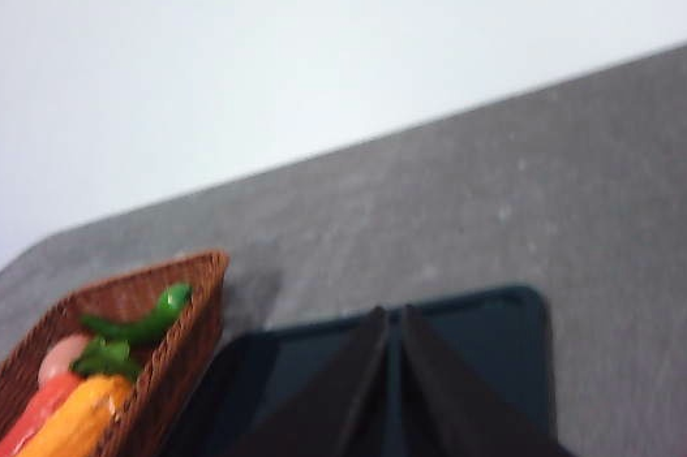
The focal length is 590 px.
Which way should the gripper drift, right or left, to bump into the long orange-red vegetable located at x=46, y=401?
Options: left | right
left
Would it be wrong to say the long orange-red vegetable located at x=46, y=401 is in the left half of the picture?
Options: no | yes
no
If the dark tray located at x=498, y=327 were knocked straight sideways toward the closer of the photo's left and right edges, which edge would it head for, right or left?
Options: right | left
right
